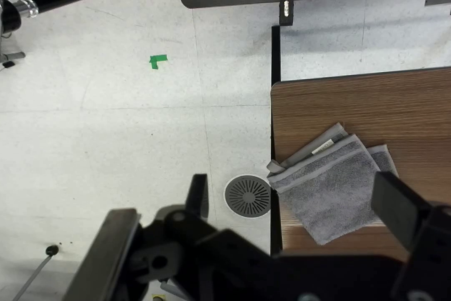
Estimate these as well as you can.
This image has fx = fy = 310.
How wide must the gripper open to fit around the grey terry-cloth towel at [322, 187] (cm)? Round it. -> Around 18 centimetres across.
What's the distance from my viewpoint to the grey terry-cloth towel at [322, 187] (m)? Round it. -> 0.57 metres or so.
